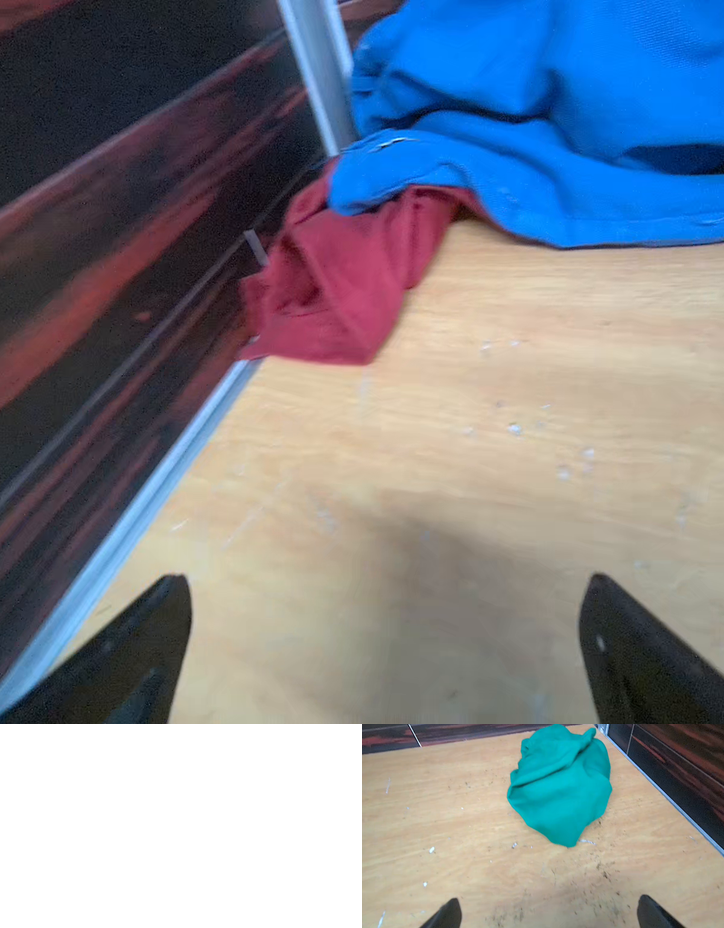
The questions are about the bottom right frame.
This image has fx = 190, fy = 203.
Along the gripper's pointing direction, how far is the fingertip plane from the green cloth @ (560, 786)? 15.7 centimeters
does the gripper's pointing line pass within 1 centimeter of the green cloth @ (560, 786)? nope
